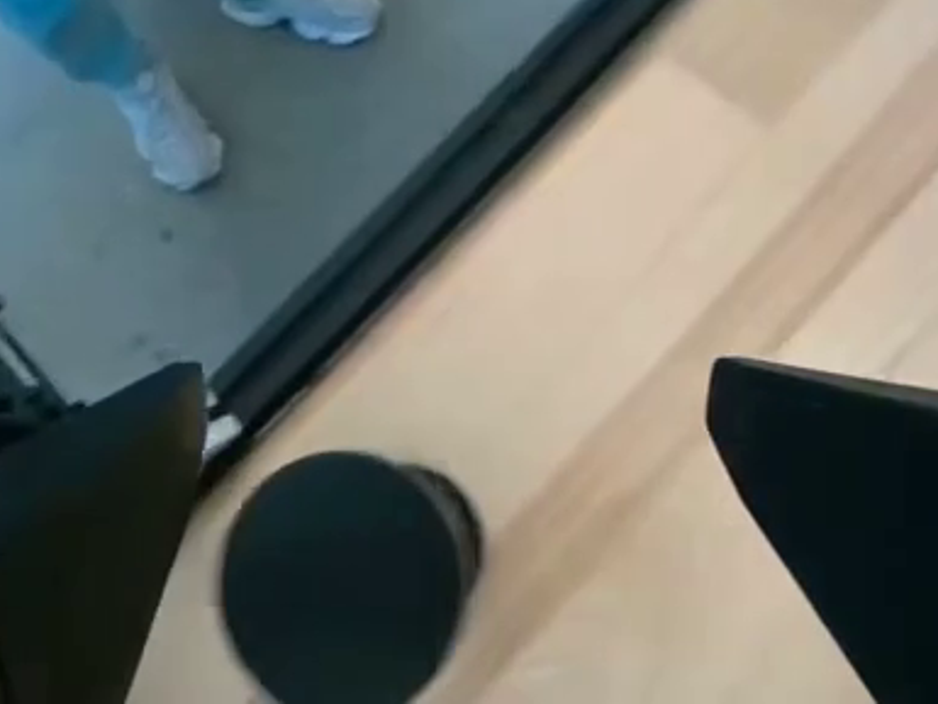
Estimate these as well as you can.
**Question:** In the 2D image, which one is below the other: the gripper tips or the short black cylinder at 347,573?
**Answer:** The short black cylinder at 347,573

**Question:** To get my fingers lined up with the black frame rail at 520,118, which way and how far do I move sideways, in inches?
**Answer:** Right by 1.2 in

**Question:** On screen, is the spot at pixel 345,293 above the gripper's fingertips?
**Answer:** Yes

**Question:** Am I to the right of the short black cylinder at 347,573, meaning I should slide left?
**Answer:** Yes

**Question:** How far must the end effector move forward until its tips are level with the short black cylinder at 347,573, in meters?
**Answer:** Around 0.015 m

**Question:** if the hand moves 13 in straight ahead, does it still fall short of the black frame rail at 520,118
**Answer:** No

